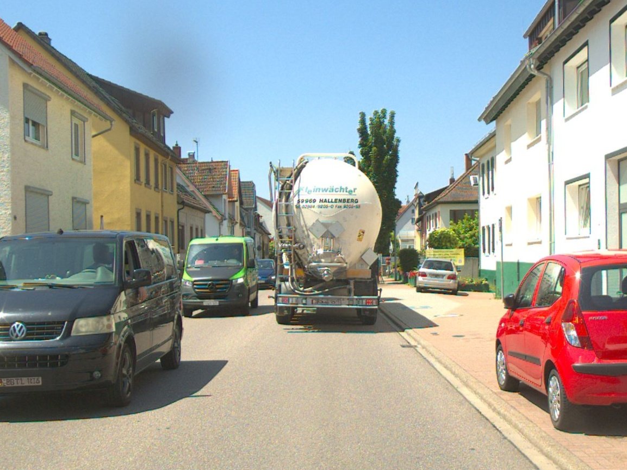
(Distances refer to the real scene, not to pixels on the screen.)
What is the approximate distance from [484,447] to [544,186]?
1771 cm

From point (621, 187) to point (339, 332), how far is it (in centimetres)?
666

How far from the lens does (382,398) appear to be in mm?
10110

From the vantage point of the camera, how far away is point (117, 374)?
9.56m

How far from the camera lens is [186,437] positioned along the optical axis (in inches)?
305

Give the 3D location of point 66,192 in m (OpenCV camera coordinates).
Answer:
(-7.93, -1.32, 28.44)

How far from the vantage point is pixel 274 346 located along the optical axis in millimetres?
16121

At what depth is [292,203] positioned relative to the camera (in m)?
19.4

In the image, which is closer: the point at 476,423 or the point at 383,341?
the point at 476,423

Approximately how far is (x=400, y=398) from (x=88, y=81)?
3661 centimetres

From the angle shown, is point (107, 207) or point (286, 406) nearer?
point (286, 406)

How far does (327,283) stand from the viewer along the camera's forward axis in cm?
1950

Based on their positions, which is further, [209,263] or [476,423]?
[209,263]

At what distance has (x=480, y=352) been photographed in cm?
1425

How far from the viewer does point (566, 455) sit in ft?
22.7

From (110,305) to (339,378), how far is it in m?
3.65

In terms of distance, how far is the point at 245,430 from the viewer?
809cm

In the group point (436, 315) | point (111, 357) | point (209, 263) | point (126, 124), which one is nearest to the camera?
point (111, 357)

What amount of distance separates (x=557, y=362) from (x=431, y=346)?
7628mm

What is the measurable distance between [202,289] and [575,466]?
20.2m

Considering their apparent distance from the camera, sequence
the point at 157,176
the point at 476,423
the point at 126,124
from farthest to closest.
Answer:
the point at 157,176, the point at 126,124, the point at 476,423

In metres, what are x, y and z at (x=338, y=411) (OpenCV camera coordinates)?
(0.26, 1.76, 9.11)

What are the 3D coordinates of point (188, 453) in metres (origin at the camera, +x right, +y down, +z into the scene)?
(-1.01, 1.68, 7.06)
